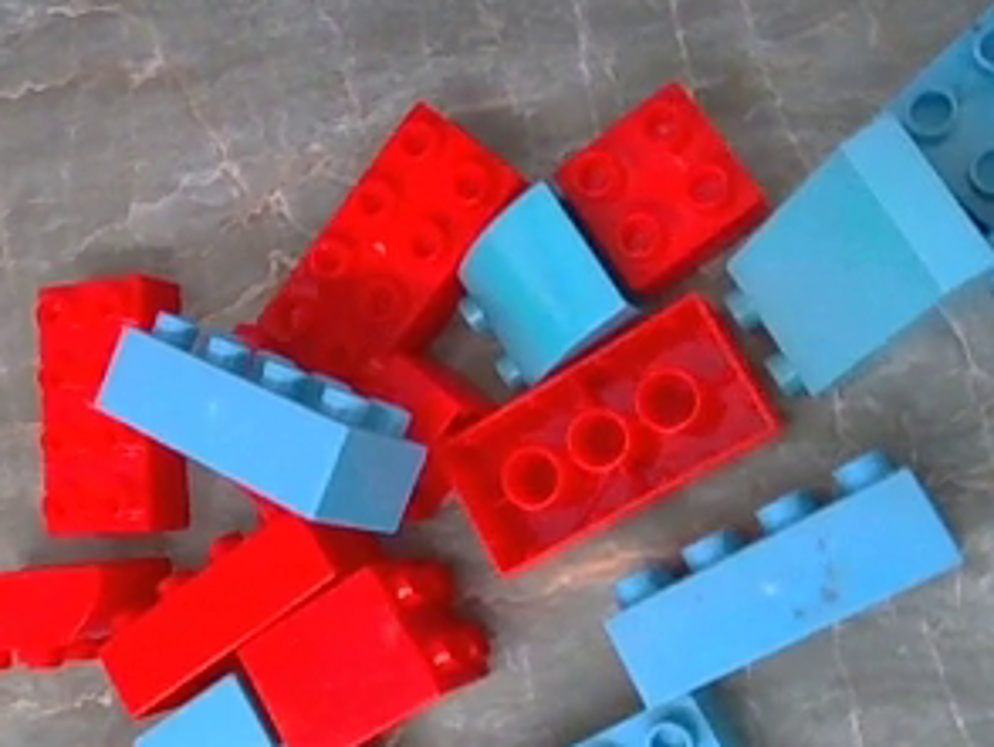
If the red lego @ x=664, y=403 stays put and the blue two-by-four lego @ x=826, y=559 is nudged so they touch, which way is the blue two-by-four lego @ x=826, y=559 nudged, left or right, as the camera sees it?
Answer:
left
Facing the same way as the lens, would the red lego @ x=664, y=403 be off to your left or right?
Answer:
right
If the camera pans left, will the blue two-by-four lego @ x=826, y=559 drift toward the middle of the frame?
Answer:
no
